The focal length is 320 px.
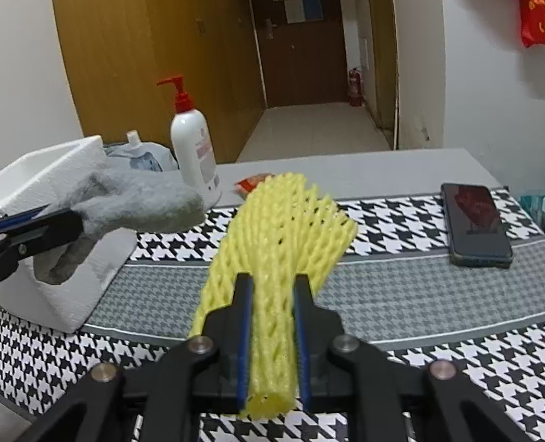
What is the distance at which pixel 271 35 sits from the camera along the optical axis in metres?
3.34

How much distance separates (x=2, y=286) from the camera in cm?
26.8

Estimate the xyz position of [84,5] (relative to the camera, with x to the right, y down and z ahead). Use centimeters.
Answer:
(-95.6, -106.6, 112.5)

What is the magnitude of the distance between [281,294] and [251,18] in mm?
3936

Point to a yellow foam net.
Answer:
[287, 227]

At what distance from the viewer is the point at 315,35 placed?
10.759 ft

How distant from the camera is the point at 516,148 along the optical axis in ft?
3.82

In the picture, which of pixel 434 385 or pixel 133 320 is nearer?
pixel 434 385

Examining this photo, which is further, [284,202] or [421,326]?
[421,326]

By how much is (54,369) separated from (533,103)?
176.6 cm

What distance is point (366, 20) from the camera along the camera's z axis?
8.152 ft

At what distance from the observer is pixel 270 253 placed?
0.414ft

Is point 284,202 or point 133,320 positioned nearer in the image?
point 284,202

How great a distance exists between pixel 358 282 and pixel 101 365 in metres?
0.28

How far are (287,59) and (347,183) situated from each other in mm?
3564

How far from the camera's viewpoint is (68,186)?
0.29 meters

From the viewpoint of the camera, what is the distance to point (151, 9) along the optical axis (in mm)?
1186

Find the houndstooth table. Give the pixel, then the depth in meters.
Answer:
(453, 300), 0.265 meters

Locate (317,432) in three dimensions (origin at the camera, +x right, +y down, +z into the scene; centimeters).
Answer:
(3.2, 15.3, 19.1)
